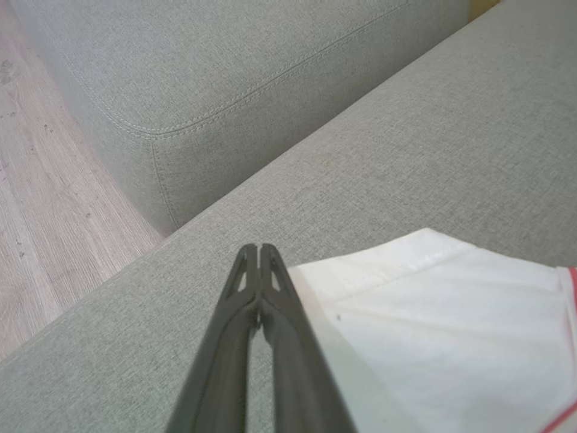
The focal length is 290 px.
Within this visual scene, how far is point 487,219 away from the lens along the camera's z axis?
7.27 inches

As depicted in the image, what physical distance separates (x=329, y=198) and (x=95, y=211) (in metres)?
0.617

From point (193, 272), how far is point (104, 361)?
0.239 feet

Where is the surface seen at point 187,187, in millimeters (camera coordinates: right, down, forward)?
(-112, -32, 314)

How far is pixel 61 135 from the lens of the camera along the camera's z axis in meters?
0.721

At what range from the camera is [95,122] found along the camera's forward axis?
0.317 m

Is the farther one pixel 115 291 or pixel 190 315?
pixel 115 291

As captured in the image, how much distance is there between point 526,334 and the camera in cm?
14.6

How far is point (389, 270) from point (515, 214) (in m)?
0.086

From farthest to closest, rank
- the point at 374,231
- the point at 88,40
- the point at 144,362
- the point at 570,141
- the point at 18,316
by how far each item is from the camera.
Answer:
the point at 18,316, the point at 88,40, the point at 570,141, the point at 374,231, the point at 144,362

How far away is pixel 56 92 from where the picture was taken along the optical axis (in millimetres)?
790

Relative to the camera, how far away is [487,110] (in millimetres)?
236

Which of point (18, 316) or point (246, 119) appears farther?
point (18, 316)

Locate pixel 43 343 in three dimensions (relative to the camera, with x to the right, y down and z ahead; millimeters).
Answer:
(-166, 86, 174)

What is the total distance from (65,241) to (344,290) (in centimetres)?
66.0

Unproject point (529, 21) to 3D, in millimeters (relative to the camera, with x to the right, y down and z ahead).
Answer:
(237, -193, 306)

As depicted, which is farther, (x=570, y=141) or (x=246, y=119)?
(x=246, y=119)

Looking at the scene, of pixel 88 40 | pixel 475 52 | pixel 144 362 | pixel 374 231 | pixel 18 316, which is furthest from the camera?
pixel 18 316

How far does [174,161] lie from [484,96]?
278mm

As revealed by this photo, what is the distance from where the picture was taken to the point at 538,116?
8.96 inches

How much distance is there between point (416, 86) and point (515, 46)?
10.5cm

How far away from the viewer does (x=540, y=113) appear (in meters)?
0.229

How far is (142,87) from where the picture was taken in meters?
0.294
